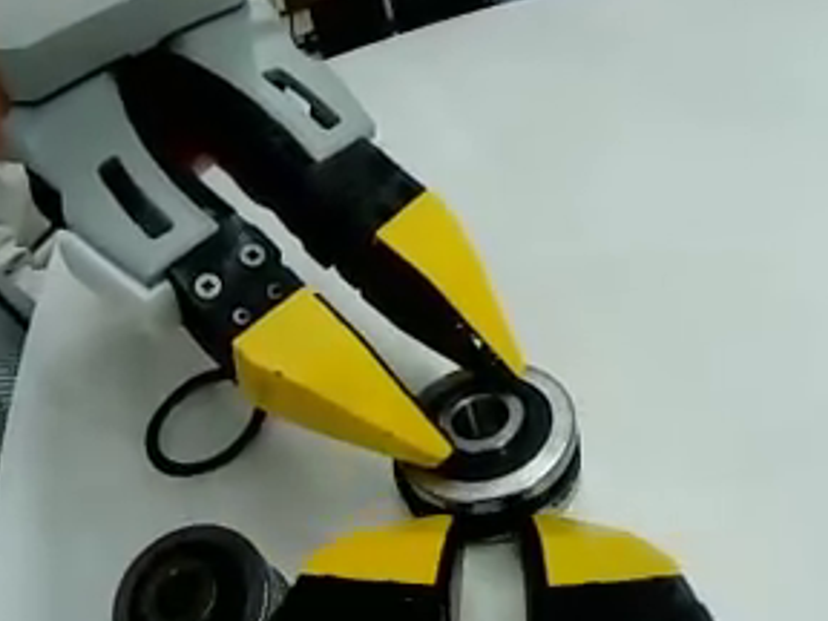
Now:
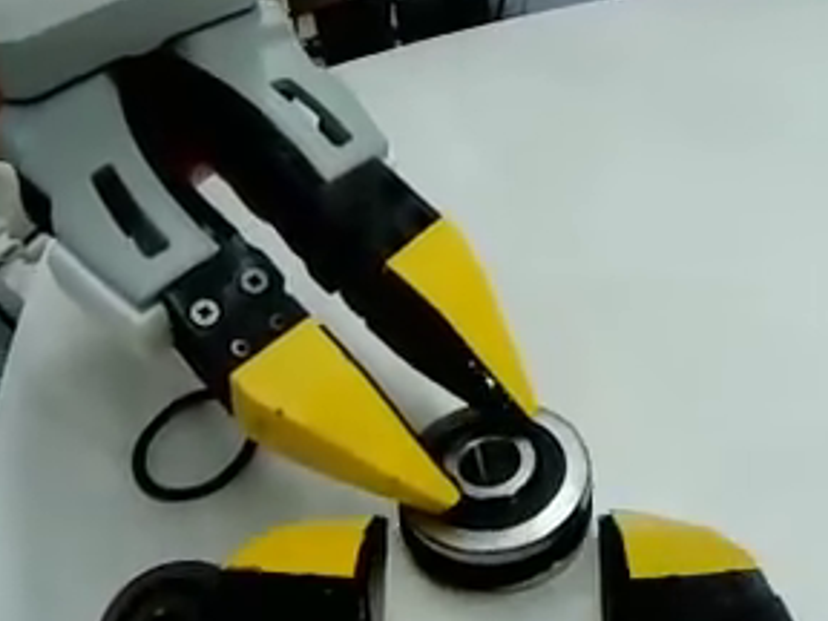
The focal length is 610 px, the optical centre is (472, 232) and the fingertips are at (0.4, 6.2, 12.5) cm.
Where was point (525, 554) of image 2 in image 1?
[512, 502]
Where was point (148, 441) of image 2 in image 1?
[160, 421]
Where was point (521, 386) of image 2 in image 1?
[509, 347]
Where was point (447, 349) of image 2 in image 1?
[436, 313]
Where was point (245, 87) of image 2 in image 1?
[238, 79]
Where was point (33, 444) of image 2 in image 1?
[50, 433]
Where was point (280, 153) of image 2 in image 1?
[272, 138]
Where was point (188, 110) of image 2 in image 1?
[185, 103]
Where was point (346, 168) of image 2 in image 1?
[335, 149]
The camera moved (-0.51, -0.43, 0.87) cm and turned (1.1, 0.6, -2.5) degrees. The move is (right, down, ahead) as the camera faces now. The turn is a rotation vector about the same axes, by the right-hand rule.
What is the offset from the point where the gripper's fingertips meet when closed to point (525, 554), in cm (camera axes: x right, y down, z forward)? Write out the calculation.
Match in image 1: (512, 502)
Lens distortion: too large to triangulate
Depth ≈ 10.9 cm
Right of the camera ≈ 1.1 cm
Down from the camera ≈ 6.4 cm
Offset = (right, down, depth) − fingertips = (1.1, 6.4, 10.9) − (0.4, 6.2, 12.5) = (0.7, 0.2, -1.6) cm
Between the fingers? yes
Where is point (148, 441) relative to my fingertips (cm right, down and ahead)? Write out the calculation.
Match in image 1: (160, 421)
Lens distortion: too large to triangulate
Depth ≈ 16.4 cm
Right of the camera ≈ -10.2 cm
Down from the camera ≈ 6.5 cm
Offset = (right, down, depth) − fingertips = (-10.2, 6.5, 16.4) − (0.4, 6.2, 12.5) = (-10.6, 0.3, 3.9) cm
Between the fingers? no
